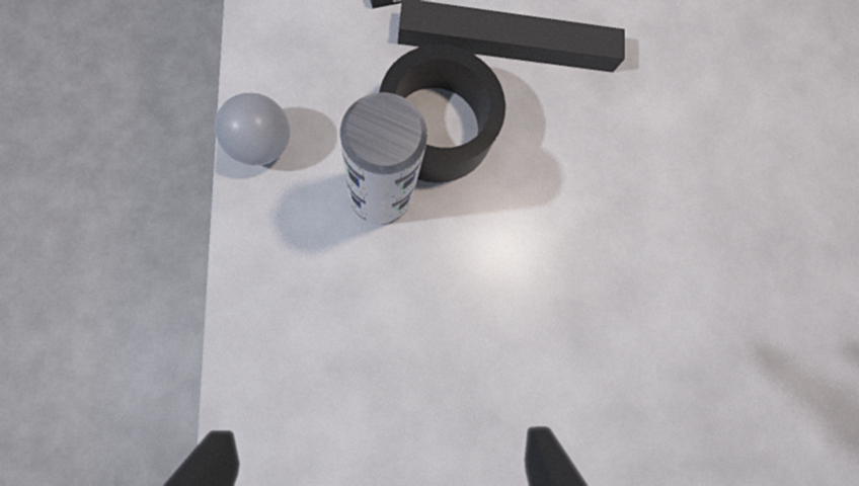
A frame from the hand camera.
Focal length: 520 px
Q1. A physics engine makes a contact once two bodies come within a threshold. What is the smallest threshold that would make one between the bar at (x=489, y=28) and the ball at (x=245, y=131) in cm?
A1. ~12.4 cm.

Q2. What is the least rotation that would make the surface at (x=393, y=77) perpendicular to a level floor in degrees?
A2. ~90°.

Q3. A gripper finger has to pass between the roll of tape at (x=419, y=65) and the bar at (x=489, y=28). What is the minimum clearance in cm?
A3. ~2.5 cm.

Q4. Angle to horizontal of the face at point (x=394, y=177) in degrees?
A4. ~89°.

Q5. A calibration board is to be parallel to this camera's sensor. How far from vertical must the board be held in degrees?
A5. ~77°.

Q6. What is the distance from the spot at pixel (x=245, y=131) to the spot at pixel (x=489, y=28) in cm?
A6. ~22.9 cm.

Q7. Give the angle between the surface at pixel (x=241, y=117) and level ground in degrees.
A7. ~8°.

